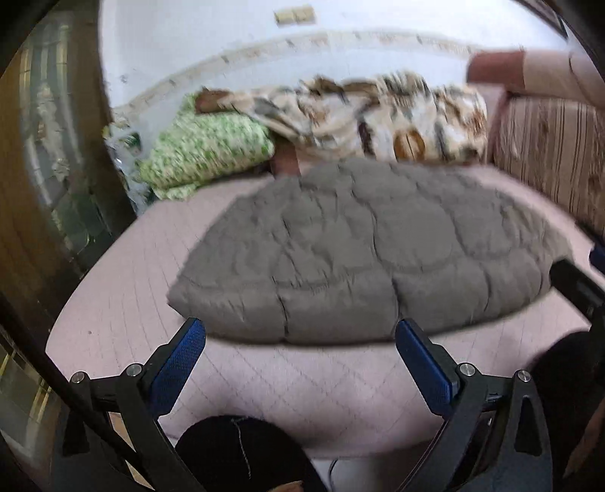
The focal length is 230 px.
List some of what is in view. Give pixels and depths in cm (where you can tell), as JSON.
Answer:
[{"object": "large grey quilted garment", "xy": [363, 257], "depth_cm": 19.9}, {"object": "pink quilted bed", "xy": [125, 303], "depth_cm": 32.9}, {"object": "dark-clothed knee", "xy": [235, 454]}]

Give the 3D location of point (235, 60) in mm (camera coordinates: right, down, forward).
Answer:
(-298, -866, 753)

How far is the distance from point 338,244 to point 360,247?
2.1 centimetres

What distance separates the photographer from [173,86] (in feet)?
2.633

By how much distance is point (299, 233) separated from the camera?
9.83 inches

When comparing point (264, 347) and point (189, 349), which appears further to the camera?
point (264, 347)

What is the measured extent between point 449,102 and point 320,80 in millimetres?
528

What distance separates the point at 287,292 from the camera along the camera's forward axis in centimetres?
19.8

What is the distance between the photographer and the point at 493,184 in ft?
1.678

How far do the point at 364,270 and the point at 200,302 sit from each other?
0.157 metres

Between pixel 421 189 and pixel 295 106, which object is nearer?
pixel 421 189

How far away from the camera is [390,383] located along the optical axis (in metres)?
0.186

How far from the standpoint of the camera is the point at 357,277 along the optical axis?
190mm

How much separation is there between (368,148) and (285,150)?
0.275m

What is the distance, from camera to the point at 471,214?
0.730ft

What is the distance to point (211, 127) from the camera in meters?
0.651

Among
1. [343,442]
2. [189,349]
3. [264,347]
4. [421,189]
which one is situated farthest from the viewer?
[421,189]

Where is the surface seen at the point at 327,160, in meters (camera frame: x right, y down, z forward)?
(0.084, -0.302, 0.717)
